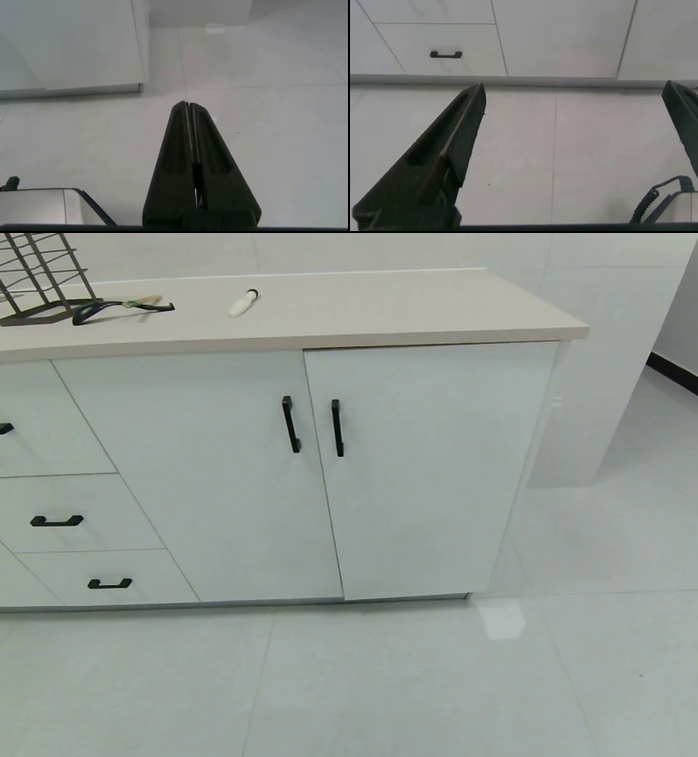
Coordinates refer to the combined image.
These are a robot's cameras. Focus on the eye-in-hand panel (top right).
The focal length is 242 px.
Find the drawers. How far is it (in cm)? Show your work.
Location: (433, 32)
Edge pixels: (393, 50), (500, 50)
Apparent size = 500 - 393 = 107 px
Physical size ≈ 35.0 cm
Distance from the camera = focal length × physical size / apparent size = 242 × 35.0 / 107 = 79.2 cm
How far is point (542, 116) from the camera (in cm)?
87.8
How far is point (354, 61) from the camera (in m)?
0.819
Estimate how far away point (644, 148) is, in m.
0.802
